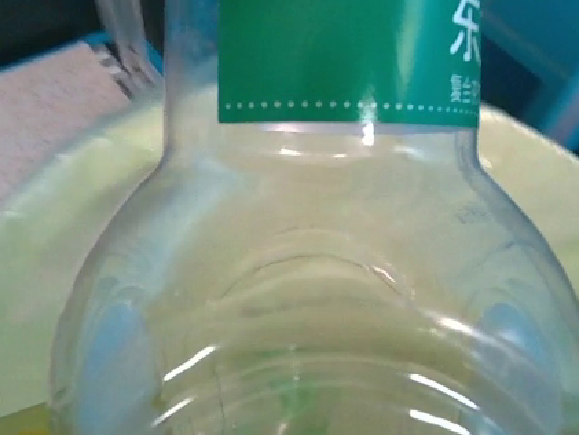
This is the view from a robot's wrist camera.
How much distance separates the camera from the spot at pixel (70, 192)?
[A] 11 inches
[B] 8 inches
B
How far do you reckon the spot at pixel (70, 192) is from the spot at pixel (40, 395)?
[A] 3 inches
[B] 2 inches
A
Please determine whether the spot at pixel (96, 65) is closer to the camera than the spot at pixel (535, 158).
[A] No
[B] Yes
A
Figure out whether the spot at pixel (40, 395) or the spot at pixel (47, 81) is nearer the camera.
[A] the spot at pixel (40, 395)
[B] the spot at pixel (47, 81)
A
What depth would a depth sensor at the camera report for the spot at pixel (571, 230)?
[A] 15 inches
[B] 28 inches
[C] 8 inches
C
